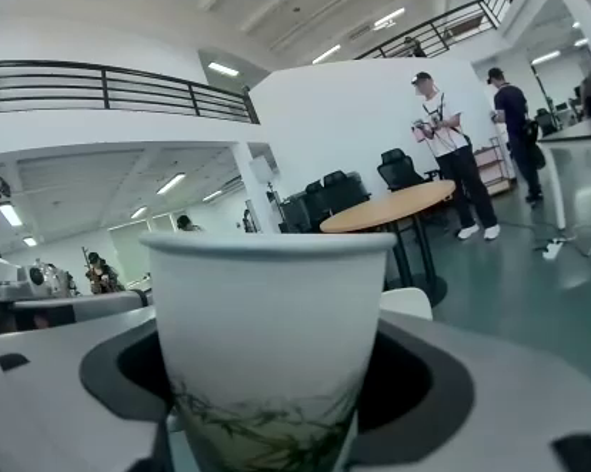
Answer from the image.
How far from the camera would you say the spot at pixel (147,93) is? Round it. Roughly 2.2 m.
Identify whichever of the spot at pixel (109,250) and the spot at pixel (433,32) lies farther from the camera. The spot at pixel (109,250) lies farther out.
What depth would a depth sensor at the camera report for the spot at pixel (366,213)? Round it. Around 1.4 m.
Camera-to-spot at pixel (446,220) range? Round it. Its depth is about 2.6 m.
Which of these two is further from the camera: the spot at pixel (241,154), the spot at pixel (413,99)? The farther one is the spot at pixel (241,154).
